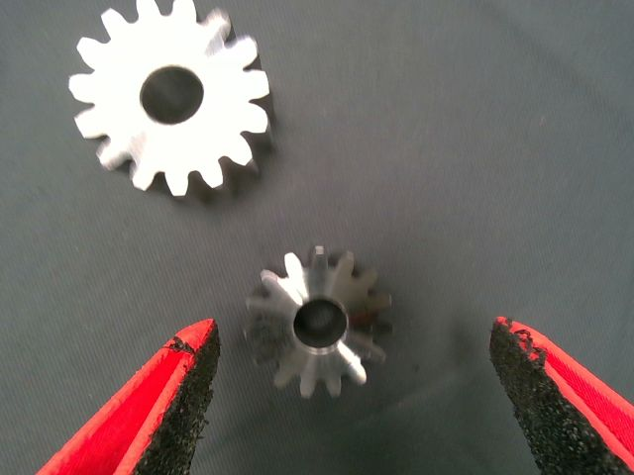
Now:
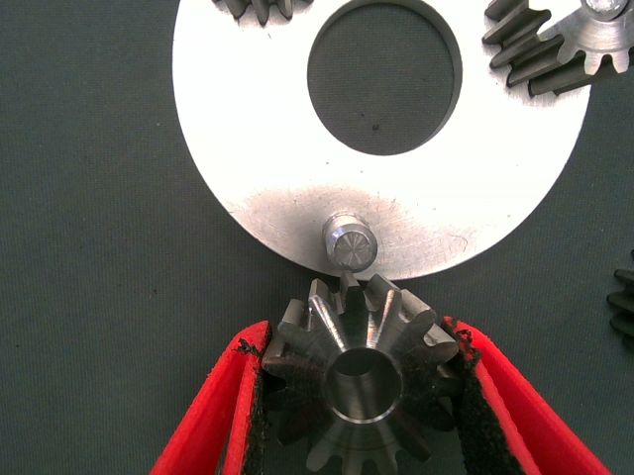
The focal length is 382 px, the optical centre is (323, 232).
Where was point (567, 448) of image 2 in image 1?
on the gripper
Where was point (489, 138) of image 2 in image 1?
out of view
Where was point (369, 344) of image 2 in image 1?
moved
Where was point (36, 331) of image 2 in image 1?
out of view
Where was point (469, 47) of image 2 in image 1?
out of view
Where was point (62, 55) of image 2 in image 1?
out of view
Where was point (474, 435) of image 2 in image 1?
on the gripper
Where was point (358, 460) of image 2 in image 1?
on the gripper
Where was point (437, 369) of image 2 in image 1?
on the gripper
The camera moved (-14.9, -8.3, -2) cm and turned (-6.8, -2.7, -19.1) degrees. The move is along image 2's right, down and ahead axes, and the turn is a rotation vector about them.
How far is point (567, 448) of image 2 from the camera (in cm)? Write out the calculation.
In image 1: it moves with the camera, so can't triangulate
Depth by eye: about 6.0 cm
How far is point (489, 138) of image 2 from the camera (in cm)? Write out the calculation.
In image 1: out of view, so can't triangulate
Depth by eye: about 12.5 cm
